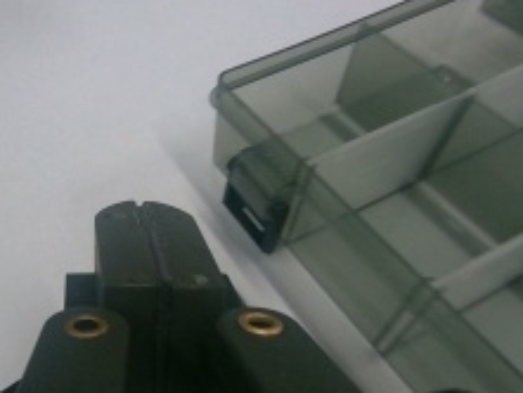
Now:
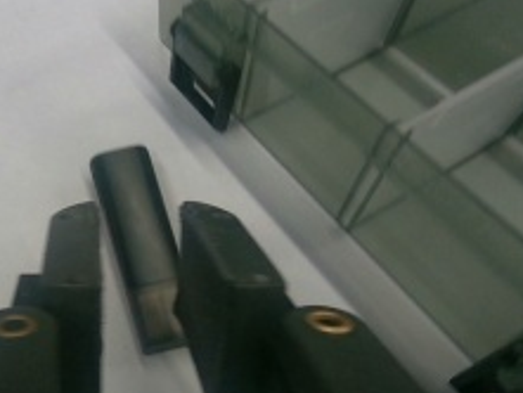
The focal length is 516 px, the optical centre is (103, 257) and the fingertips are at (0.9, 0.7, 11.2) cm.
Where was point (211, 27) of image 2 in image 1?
[265, 170]
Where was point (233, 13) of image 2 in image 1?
[285, 162]
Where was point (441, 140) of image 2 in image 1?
[471, 286]
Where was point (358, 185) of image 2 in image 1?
[394, 321]
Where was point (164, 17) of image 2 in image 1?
[220, 149]
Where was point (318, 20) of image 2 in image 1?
[358, 166]
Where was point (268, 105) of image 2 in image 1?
[310, 230]
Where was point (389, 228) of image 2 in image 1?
[419, 355]
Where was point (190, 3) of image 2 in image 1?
[247, 147]
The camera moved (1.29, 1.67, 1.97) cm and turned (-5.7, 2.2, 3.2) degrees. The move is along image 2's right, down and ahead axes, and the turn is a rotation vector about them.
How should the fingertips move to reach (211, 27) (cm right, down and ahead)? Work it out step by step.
Match in image 1: (265, 170)
Lens distortion: small
Corrected for the turn = (265, 170) rotated by (5.7, -2.2, -3.2) degrees = (240, 109)
Disparity in y = 109 - 27 = 82 px
Pixels from centre = 109 - 257 = -148 px
Depth = (focal length · move down - pixels from centre · move ahead) / disparity = (516 · 1.67 - (-148) · 1.97) / 82 = (861.72 - (-291.56)) / 82 = 1153.28 / 82 = 14.1 cm
Right of the camera = (x - centre x) · depth / focal length = (211 - 103) · 14.1 / 516 = 3.0 cm
Down from the camera = (y - centre y) · depth / focal length = (27 - 257) · 14.1 / 516 = -6.3 cm
From the fingertips = (right, down, depth) - fingertips = (3.0, -6.3, 14.1) - (0.9, 0.7, 11.2) = (2.1, -7.0, 2.9) cm
Between the fingers? no
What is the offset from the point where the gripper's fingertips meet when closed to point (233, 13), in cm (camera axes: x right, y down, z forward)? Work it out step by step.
Match in image 1: (285, 162)
Lens distortion: small
Corrected for the turn = (285, 162) rotated by (5.7, -2.2, -3.2) degrees = (260, 100)
Disparity in y = 100 - 13 = 87 px
Pixels from centre = 100 - 257 = -157 px
Depth = (focal length · move down - pixels from centre · move ahead) / disparity = (516 · 1.67 - (-157) · 1.97) / 87 = (861.72 - (-309.29)) / 87 = 1171.01 / 87 = 13.5 cm
Right of the camera = (x - centre x) · depth / focal length = (233 - 103) · 13.5 / 516 = 3.4 cm
Down from the camera = (y - centre y) · depth / focal length = (13 - 257) · 13.5 / 516 = -6.4 cm
From the fingertips = (right, down, depth) - fingertips = (3.4, -6.4, 13.5) - (0.9, 0.7, 11.2) = (2.5, -7.1, 2.3) cm
Between the fingers? no
